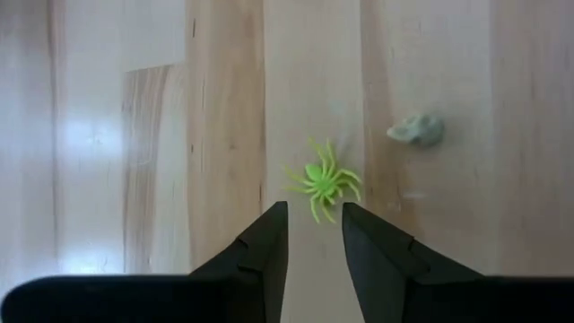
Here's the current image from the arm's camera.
[request] How big is the depth gap between the spot at [118, 252] and the lime green spider at pixel [321, 179] (cm)? Round it.
[reply] 4 centimetres
[request] What's the camera depth reading for the pale grey trinket at pixel [416, 132] (cm)? Round it.
[reply] 11 centimetres
[request] how far away is the spot at [154, 33] from the camera in this shot
I need it in cm. Round it.
[reply] 15 centimetres
[request] Depth check: which is nearer the camera, the spot at [113, 38] or the spot at [334, 279]?
[reply] the spot at [334, 279]
